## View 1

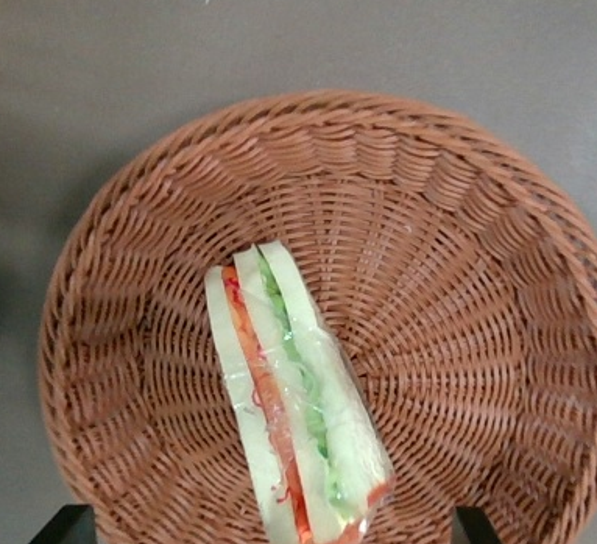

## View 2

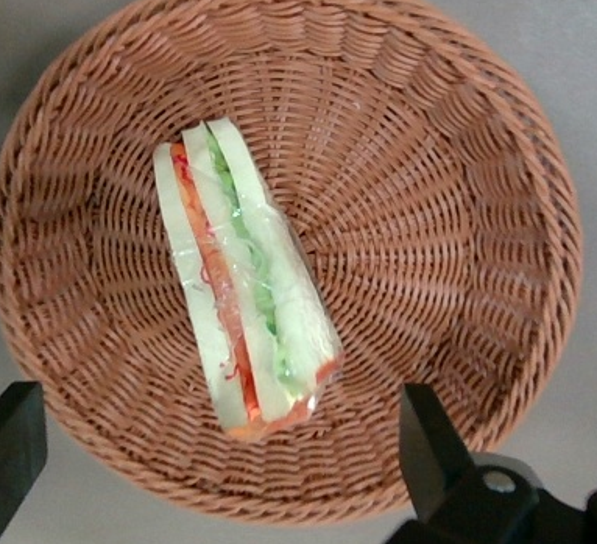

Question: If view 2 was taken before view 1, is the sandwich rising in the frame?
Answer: no

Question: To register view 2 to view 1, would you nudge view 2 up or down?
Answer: down

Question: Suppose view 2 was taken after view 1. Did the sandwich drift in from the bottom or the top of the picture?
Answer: the bottom

